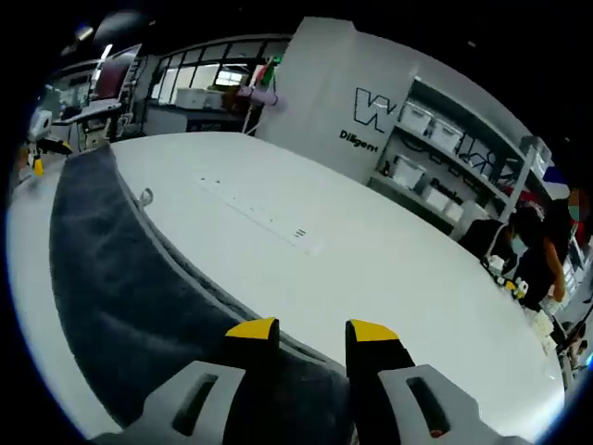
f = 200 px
The distance from the camera to point <323, 311> is 0.197 meters.
In this image, the depth of point <182, 124> is roughly 1.563 meters.
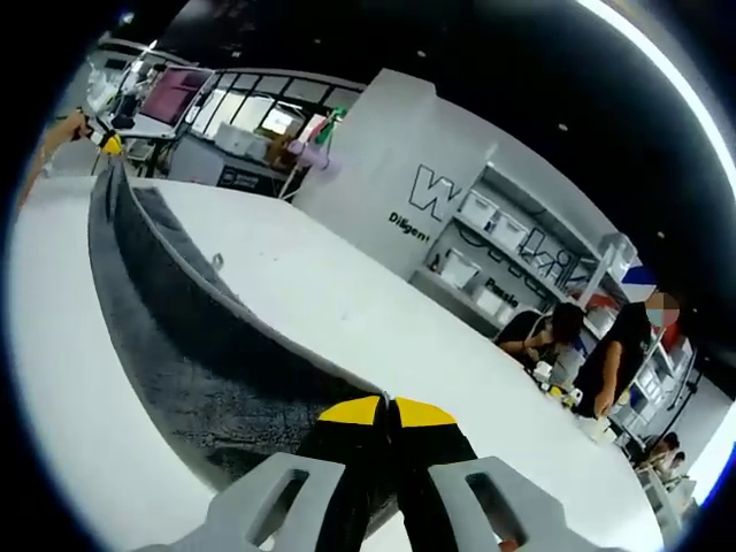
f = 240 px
The distance from the camera to point <216, 237> is 0.414 meters.
In this image, the depth of point <289, 169> is roughly 2.478 meters.
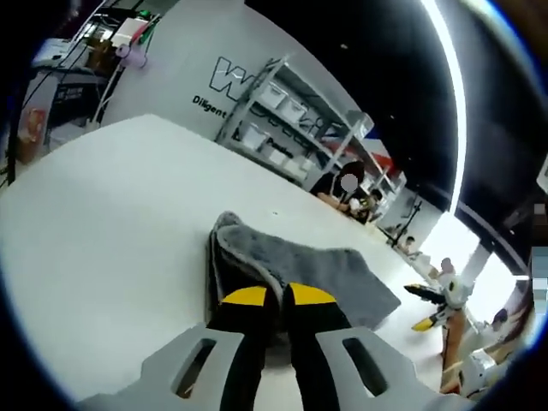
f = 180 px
The distance from the camera to point <260, 83> is 1.930 meters.
In this image, the depth of point <267, 68> is roughly 1.960 meters.
